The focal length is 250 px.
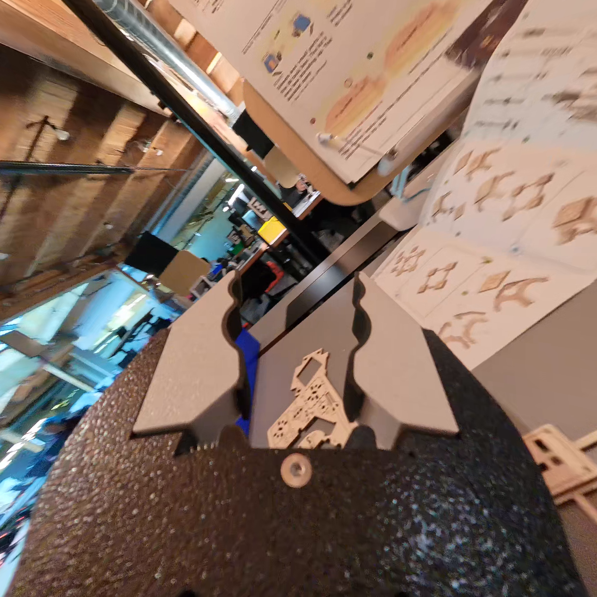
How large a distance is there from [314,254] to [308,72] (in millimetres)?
508

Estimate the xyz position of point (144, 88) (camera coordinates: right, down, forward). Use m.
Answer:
(-1.931, -2.634, 3.145)

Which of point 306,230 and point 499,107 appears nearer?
point 499,107

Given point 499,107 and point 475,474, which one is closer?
point 475,474

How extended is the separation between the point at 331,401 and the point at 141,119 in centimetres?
606.8

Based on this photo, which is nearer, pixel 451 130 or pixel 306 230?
pixel 451 130

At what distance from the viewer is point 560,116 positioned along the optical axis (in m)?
0.19

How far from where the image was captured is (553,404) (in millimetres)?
124

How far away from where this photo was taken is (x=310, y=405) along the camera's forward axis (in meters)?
0.25

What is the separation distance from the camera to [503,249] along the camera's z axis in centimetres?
19.5

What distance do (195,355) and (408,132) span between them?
29.5cm

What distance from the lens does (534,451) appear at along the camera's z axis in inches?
4.50

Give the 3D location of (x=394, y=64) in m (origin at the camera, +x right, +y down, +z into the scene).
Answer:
(0.104, -0.253, 0.270)

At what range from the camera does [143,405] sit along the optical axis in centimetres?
6.6

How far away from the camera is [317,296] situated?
0.45 metres

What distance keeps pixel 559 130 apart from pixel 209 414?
0.970ft

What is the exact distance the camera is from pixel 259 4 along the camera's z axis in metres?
0.32

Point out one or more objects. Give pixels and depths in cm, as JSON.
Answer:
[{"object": "punched-out wooden sheet", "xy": [310, 397], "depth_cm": 26.3}]
